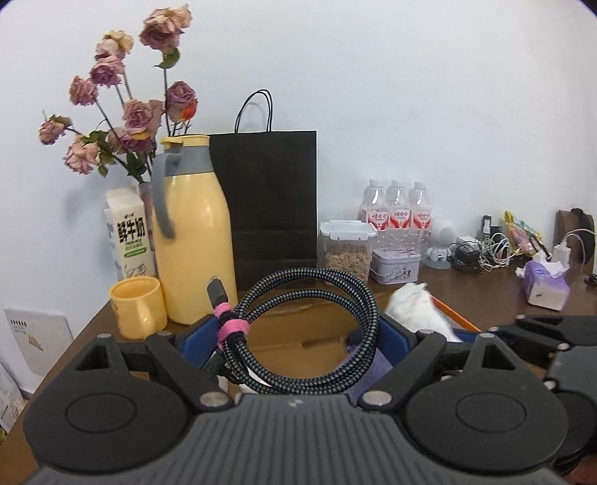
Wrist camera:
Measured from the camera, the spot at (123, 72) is 32.3 centimetres away.
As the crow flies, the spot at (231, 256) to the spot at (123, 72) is 38.4 centimetres.
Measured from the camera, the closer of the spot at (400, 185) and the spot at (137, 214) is the spot at (137, 214).
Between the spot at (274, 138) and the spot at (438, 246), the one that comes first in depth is the spot at (274, 138).
